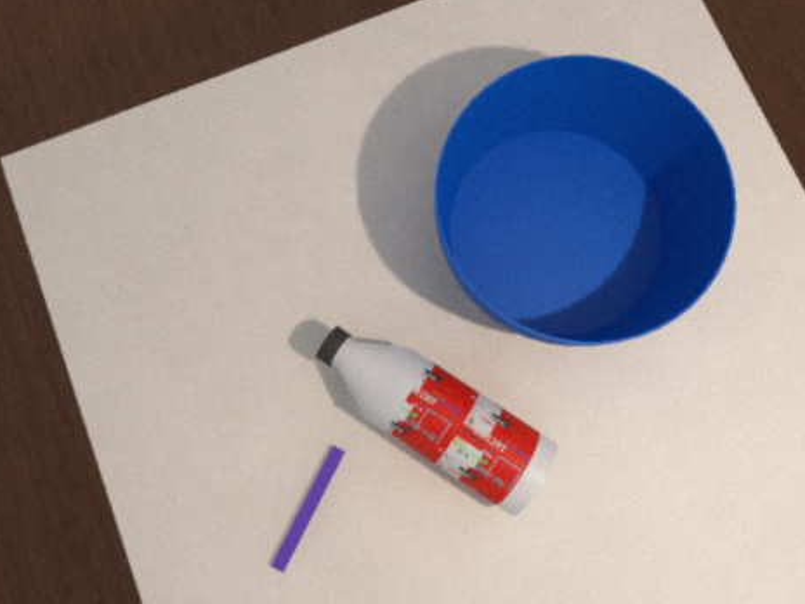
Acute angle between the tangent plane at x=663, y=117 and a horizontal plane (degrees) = 86°
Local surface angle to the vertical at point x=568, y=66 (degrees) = 2°
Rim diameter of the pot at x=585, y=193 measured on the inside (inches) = 8.1 inches
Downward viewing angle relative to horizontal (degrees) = 81°
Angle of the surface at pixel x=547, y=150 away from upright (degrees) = 90°
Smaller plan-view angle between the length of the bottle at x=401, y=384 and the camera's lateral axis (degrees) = 33°
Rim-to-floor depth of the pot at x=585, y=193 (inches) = 3.8 inches
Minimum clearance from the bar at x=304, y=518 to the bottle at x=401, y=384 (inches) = 1.5 inches
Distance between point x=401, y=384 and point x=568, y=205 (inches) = 8.5 inches
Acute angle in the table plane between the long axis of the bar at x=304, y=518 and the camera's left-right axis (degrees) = 63°
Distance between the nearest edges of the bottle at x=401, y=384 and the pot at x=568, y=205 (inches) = 2.1 inches
